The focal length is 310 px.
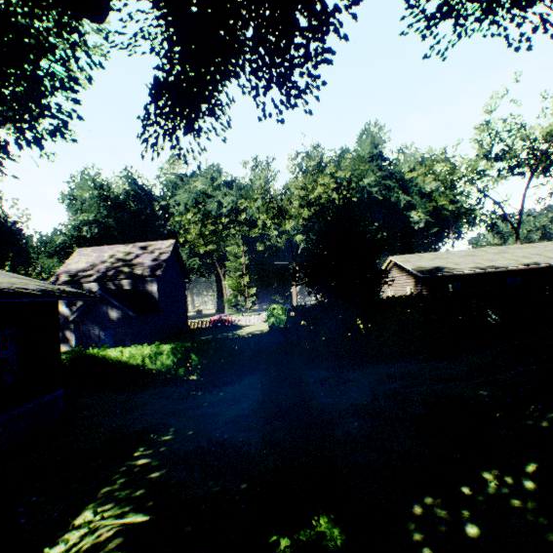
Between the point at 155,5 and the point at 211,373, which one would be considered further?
the point at 211,373

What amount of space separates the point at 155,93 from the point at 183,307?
3054 cm

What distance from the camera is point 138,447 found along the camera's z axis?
28.4 ft

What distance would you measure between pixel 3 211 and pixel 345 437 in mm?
90736

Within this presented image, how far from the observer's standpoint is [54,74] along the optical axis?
6496mm

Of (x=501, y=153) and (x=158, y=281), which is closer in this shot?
(x=158, y=281)

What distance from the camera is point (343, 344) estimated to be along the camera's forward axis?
18.0m

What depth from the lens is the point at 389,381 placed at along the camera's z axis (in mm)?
12493

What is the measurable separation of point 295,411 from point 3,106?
29.7 ft

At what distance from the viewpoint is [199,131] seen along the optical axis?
10.6m

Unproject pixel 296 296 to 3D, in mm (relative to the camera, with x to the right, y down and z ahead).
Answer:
(2719, 2865, 43077)

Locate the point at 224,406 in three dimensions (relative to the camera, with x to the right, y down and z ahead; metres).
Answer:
(-1.89, 4.77, 11.40)

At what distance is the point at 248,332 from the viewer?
1406 inches

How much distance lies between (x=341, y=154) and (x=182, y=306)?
54.7 metres

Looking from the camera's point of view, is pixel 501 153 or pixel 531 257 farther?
pixel 501 153

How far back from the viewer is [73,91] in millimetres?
6911

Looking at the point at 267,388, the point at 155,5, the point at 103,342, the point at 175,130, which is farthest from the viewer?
the point at 103,342

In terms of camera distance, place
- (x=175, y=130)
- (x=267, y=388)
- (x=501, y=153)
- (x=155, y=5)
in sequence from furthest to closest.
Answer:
(x=501, y=153) > (x=175, y=130) > (x=155, y=5) > (x=267, y=388)

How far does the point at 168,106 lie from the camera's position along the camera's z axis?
11.2 metres

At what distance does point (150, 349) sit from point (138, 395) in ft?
10.2

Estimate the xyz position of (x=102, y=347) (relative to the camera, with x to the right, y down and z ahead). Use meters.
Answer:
(-9.57, 3.95, 17.11)

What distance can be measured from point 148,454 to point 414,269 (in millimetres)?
24345

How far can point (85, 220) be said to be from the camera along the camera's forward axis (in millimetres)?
58038
